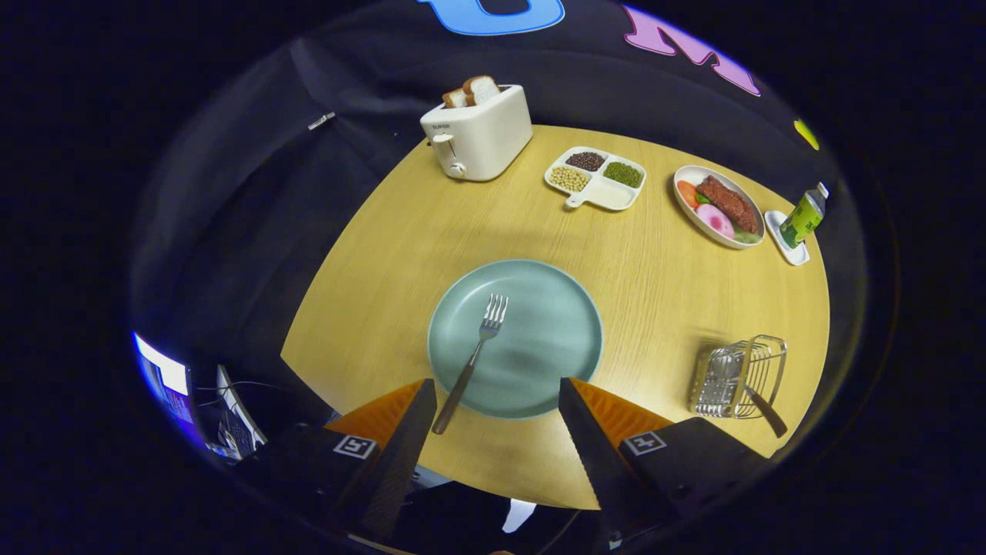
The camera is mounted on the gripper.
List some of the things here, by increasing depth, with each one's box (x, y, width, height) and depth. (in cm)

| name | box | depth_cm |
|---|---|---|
| teal plate | [428, 260, 175, 159] | 29.0 |
| fork | [432, 294, 76, 140] | 30.8 |
| white toaster | [420, 85, 112, 96] | 34.2 |
| white divided tray | [545, 146, 102, 64] | 36.3 |

